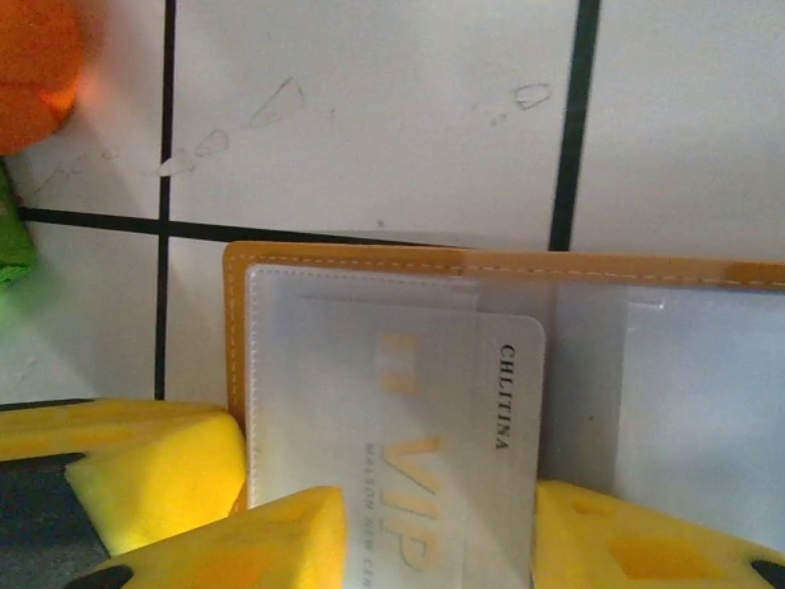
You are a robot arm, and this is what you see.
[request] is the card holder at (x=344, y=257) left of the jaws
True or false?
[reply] True
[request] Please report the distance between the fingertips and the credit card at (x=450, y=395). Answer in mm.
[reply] Approx. 21 millimeters
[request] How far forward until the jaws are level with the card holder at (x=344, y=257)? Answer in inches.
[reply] Approx. 1.3 inches
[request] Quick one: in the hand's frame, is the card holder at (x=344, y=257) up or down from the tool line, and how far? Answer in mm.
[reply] 37 millimeters up
